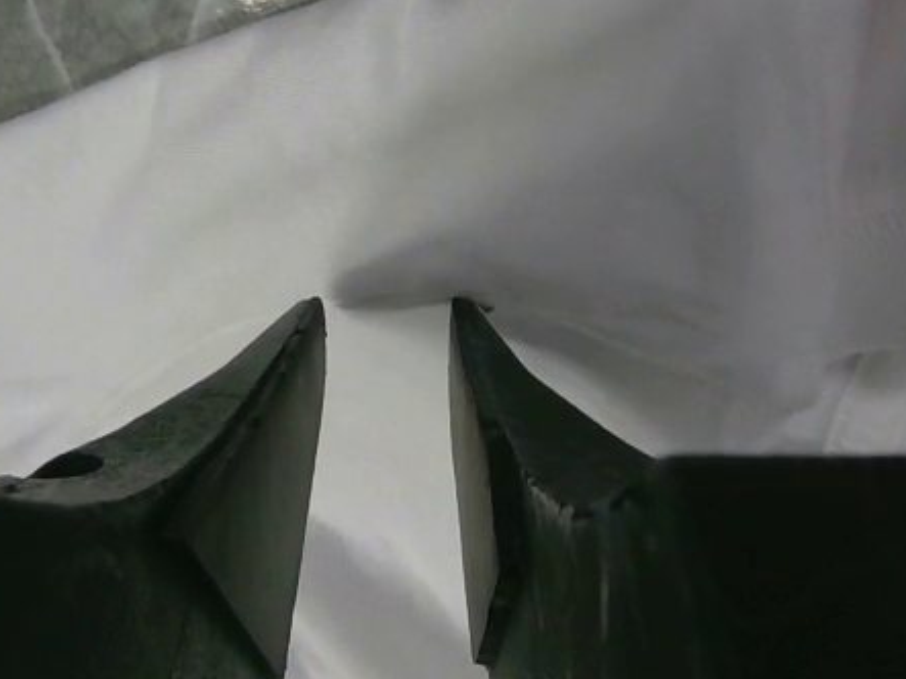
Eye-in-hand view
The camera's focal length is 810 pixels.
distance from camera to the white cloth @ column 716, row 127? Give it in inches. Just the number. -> 4.4
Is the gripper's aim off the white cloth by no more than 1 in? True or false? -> false
